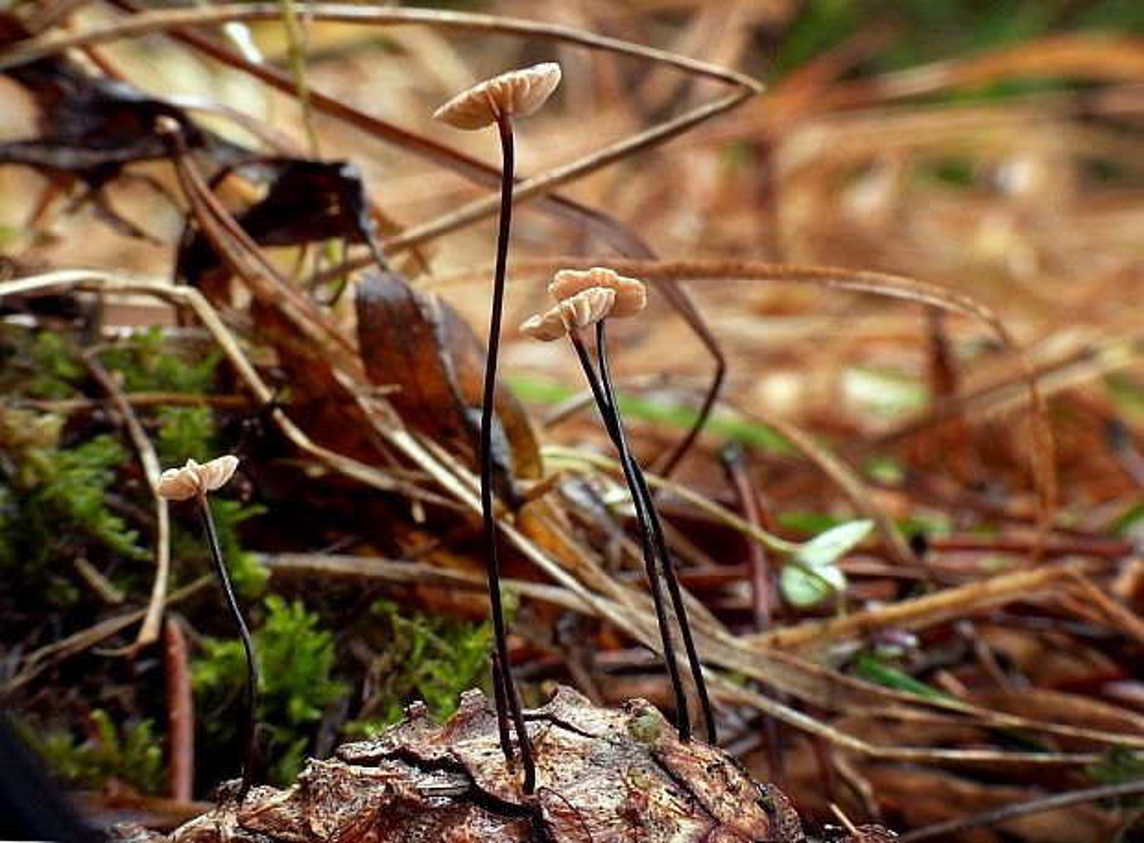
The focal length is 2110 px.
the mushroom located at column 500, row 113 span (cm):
4.9
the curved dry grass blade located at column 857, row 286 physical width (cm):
0.2
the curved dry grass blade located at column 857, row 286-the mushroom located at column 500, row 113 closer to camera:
mushroom
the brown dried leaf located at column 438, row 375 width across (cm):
1.0
